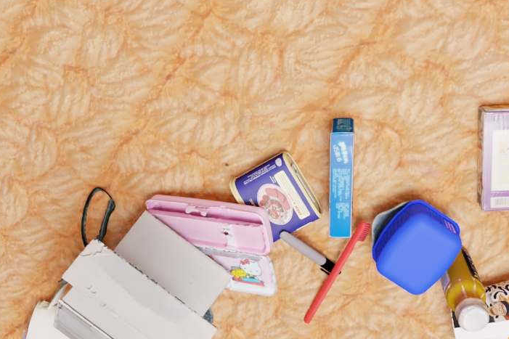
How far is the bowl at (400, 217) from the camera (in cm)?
97.4
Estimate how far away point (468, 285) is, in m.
0.896
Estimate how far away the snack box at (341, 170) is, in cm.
93.9
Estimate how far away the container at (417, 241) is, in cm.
92.0
